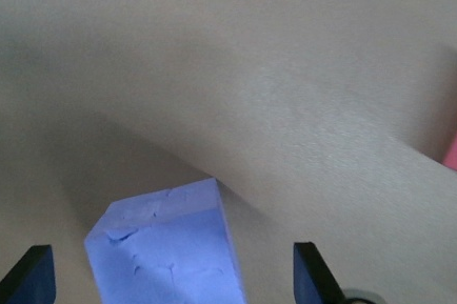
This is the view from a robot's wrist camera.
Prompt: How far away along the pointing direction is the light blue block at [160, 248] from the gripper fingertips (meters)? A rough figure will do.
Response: 0.01m.

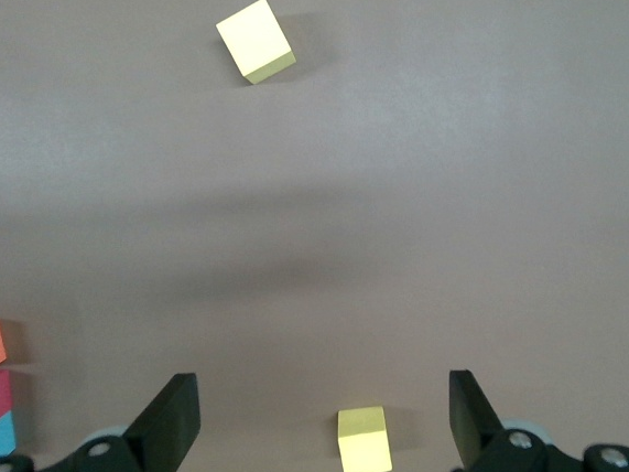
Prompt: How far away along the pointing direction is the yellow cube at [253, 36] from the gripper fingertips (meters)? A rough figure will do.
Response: 0.32m.

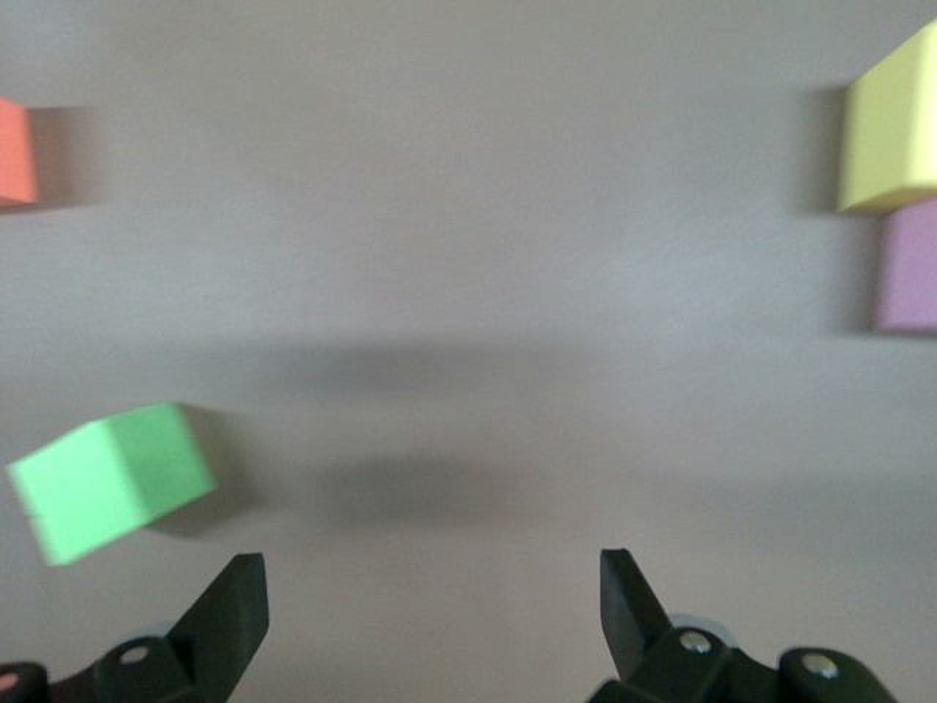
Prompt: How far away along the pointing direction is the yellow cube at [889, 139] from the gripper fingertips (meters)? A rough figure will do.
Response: 0.10m.

